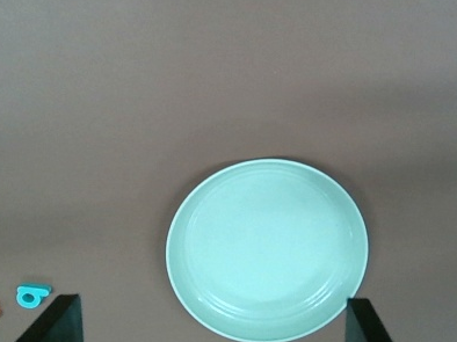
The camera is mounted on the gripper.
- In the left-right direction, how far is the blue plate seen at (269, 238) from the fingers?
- 3.6 centimetres to the right
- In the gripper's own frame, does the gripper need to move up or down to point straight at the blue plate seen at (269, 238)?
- Down
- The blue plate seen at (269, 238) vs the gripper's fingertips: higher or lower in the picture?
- Higher
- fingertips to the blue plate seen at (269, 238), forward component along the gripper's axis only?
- Approximately 28.6 centimetres
